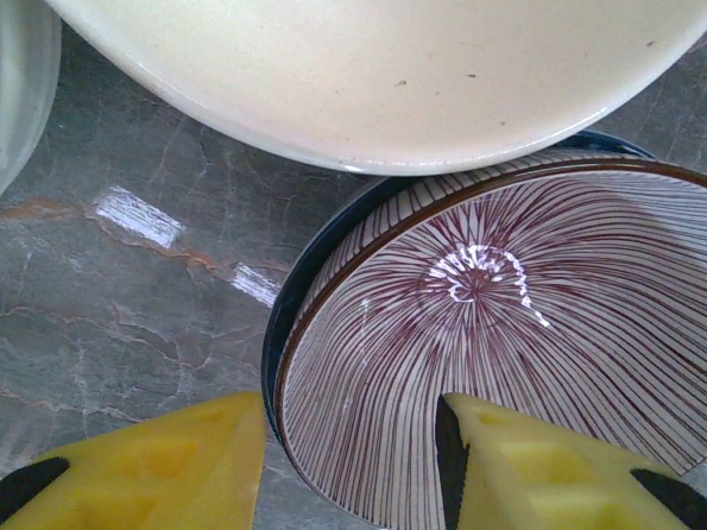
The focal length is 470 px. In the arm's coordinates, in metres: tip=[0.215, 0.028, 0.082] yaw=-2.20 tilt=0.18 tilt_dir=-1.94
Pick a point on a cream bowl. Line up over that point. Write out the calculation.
Cream bowl: pixel (385, 55)
Where the gripper would land: (329, 335)
Gap right in the picture ≈ 0.014 m
Gap up in the picture ≈ 0.067 m
Picture right, in the arm's axes = (cos(yaw), sin(yaw)) = (cos(-2.20), sin(-2.20)) = (-0.589, -0.808)
Picture up, in the arm's axes = (-sin(yaw), cos(yaw)) = (0.808, -0.589)
Move = gap right × picture right + gap up × picture up = 0.014 × (-0.589, -0.808) + 0.067 × (0.808, -0.589) = (0.046, -0.051) m
Goal = tip + move = (0.215, 0.028) + (0.046, -0.051) = (0.261, -0.023) m
Length of the move = √(0.046² + (-0.051)²) = 0.069 m
Lined up before moving (within 0.02 m)? 0.069 ≥ 0.02, so no
